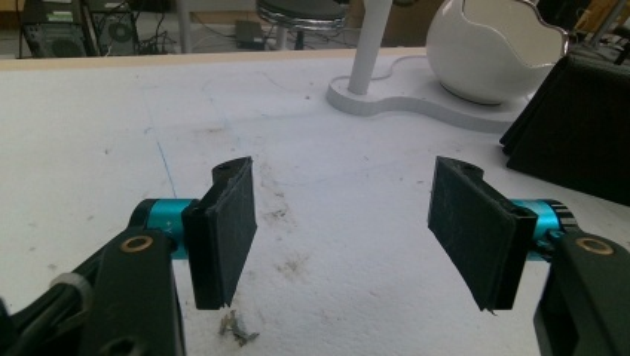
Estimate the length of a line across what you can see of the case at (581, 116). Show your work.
True size: about 10.1 cm
Edges: (561, 184), (599, 59)
Size in the image = sqrt((599 - 561)^2 + (184 - 59)^2) = 131 px
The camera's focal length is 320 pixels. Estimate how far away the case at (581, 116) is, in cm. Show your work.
Distance from the camera = focal length * true size / size in the image = 320 * 10.1 / 131 = 24.7 cm
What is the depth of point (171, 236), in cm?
7.9
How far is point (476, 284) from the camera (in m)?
0.09
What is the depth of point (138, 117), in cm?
25.6
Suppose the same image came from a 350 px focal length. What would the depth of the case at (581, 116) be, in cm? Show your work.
Distance from the camera = focal length * true size / size in the image = 350 * 10.1 / 131 = 27.0 cm
